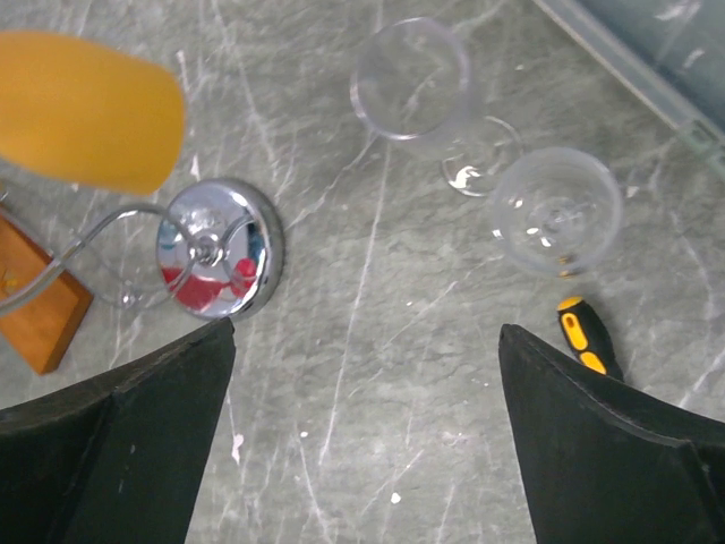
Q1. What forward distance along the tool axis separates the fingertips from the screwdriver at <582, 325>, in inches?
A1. 4.9 inches

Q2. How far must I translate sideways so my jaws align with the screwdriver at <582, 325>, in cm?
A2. Right by 15.5 centimetres

